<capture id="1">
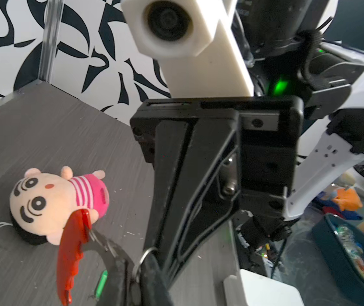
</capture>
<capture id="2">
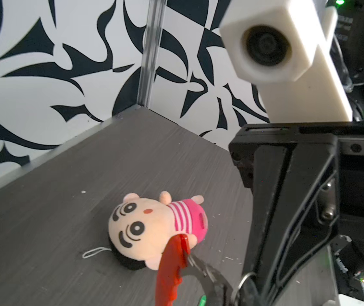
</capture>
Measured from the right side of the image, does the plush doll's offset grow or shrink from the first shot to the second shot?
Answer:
shrink
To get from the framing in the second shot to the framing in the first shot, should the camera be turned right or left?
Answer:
right
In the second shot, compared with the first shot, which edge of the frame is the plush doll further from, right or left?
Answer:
left
